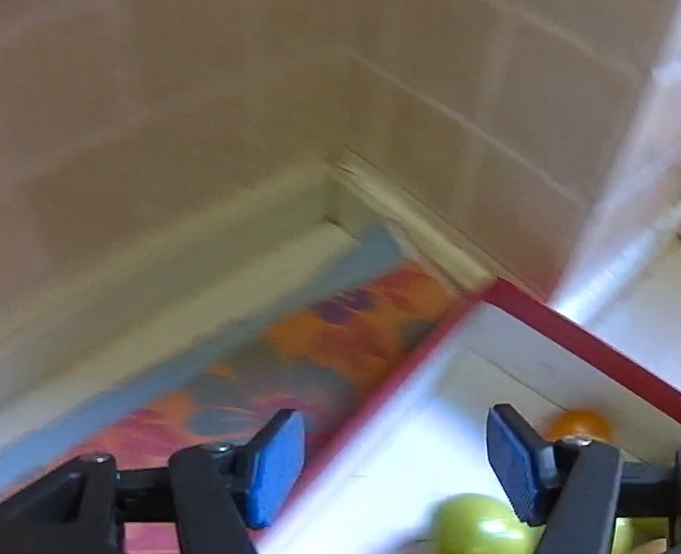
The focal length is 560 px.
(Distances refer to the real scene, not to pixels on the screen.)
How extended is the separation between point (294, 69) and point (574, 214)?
0.581ft

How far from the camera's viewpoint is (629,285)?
1.182 ft

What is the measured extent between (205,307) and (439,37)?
0.684ft

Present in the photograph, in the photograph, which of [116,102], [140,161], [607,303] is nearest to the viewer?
[116,102]

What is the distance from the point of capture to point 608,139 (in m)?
0.22

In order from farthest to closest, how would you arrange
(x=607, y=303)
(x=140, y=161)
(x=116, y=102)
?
(x=607, y=303) → (x=140, y=161) → (x=116, y=102)

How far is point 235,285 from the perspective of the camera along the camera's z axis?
1.159 feet

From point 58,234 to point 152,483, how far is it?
22.0 cm

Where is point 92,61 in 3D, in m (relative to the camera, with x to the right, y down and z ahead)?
(-0.116, -0.098, 0.225)

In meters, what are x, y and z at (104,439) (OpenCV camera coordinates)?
(-0.122, 0.082, 0.260)

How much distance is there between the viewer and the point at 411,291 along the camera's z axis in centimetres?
31.5

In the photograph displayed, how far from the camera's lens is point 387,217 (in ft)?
1.15

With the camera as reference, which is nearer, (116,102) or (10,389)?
(116,102)

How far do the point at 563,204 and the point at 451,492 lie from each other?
15.2 cm

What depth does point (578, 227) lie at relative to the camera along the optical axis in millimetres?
258

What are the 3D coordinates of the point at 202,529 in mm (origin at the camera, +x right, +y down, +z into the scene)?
(-20, 34, 70)

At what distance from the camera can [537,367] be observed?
0.932 feet

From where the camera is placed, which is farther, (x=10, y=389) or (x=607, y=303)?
(x=607, y=303)

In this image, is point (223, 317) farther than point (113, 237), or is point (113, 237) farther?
point (223, 317)

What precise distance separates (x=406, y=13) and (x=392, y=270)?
0.15 metres

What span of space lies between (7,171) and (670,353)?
40.6 cm

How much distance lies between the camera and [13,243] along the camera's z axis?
0.821 feet

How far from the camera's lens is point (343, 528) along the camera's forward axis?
0.773ft
